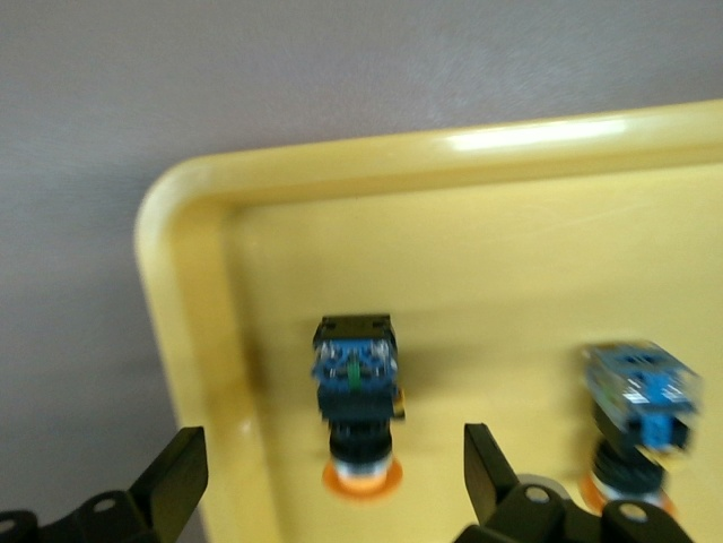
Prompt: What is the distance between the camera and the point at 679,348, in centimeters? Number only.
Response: 20.1

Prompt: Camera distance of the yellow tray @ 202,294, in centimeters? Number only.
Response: 19.4

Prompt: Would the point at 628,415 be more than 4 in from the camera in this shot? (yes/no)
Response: yes

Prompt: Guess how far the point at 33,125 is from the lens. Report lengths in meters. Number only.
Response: 0.190

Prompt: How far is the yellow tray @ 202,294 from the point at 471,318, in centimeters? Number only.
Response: 12.2

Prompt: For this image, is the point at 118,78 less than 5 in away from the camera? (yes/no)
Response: no

